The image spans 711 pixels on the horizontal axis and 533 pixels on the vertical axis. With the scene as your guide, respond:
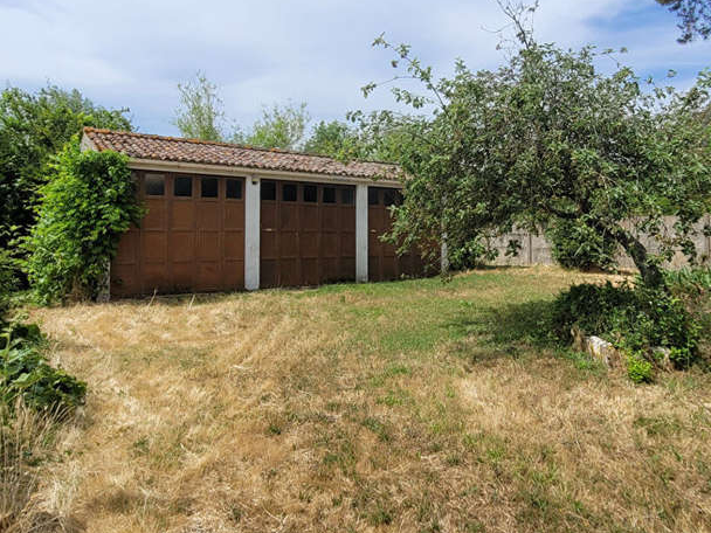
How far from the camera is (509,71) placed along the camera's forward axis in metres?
5.25

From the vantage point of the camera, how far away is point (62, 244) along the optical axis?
30.8 feet

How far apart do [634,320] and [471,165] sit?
2351 millimetres

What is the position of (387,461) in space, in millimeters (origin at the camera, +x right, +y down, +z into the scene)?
(231, 1190, 3200)

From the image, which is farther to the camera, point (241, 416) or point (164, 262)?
point (164, 262)

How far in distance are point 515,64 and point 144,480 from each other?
5085 millimetres

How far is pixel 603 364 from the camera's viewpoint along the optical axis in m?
4.62

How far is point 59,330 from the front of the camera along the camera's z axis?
7185mm

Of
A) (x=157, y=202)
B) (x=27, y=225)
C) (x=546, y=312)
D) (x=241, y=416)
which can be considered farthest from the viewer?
(x=27, y=225)

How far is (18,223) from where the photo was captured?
11.8m

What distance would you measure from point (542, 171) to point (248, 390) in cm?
360

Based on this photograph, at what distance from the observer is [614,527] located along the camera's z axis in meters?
2.37

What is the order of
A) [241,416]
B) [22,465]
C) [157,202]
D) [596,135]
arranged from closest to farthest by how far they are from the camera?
1. [22,465]
2. [241,416]
3. [596,135]
4. [157,202]

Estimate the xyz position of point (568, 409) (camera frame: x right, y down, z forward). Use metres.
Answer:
(1.67, 1.09, 3.73)

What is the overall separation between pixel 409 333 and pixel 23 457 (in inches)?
171

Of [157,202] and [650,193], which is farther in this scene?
[157,202]

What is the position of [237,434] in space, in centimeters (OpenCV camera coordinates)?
(-78, 114, 371)

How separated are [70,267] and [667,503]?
9488 millimetres

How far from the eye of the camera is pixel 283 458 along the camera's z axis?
10.9ft

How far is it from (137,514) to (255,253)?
27.9ft

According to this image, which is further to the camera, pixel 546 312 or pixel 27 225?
pixel 27 225

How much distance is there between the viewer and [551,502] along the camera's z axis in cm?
262

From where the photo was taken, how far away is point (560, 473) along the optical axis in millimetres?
2870
